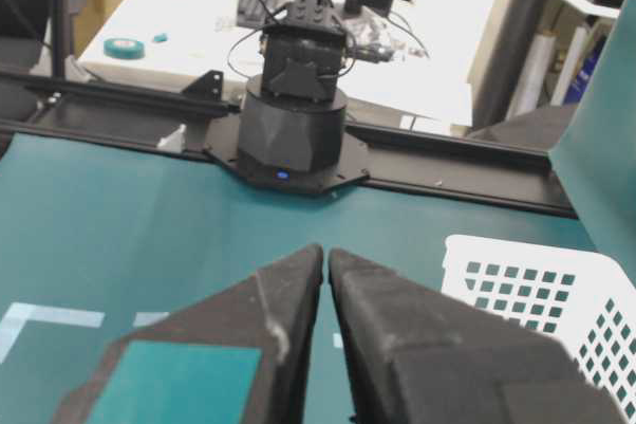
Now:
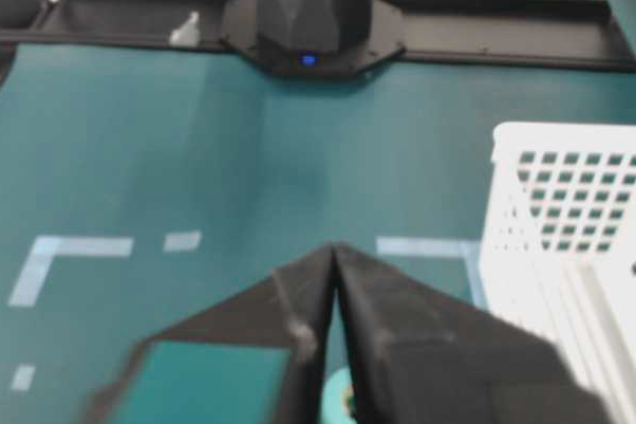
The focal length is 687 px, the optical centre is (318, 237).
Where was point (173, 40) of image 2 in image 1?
[160, 146]
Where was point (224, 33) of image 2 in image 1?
[207, 144]
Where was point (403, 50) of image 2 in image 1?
[367, 177]
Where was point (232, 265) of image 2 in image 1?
hidden
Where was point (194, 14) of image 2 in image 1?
[182, 126]
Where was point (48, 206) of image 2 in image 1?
[26, 276]
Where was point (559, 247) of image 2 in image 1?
hidden
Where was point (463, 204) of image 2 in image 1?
hidden
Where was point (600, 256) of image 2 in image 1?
hidden
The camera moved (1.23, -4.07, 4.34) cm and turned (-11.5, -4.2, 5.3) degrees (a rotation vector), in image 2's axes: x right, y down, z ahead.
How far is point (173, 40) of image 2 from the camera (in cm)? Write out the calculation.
In image 1: (160, 146)
Lens distortion: small
With the camera's turn undone = (160, 146) rotated by (11.5, 4.2, -5.3) degrees = (192, 16)
Shift in y = 16 - 40 = -24 px
Pixels from centre = 16 - 237 = -221 px
Depth = (focal length * move down - pixels from centre * move ahead) / shift = (687 * (-4.07) - (-221) * 4.34) / (-24) = (-2796.09 - (-959.14)) / (-24) = -1836.95 / (-24) = 76.5 cm
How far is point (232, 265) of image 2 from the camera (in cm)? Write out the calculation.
In image 1: hidden, so can't triangulate
Estimated depth: about 52.3 cm
